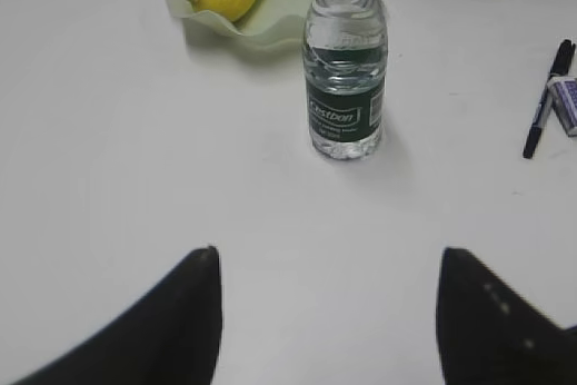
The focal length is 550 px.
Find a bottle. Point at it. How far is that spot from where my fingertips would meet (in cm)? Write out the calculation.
Where the fingertips would meet: pixel (328, 301), depth ≈ 12.0 cm
Bottle: pixel (344, 49), depth ≈ 34.6 cm
Ahead = object depth - fingertip depth = 34.6 - 12.0 = 22.6 cm
Right of the fingertips ≈ 1.5 cm
Down from the fingertips ≈ -9.2 cm
Total distance = sqrt(ahead^2 + right^2 + down^2) = sqrt(22.6^2 + 1.5^2 + (-9.2)^2) = 24.4 cm
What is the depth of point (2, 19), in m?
0.560
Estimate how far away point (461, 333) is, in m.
0.101
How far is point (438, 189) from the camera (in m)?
0.410
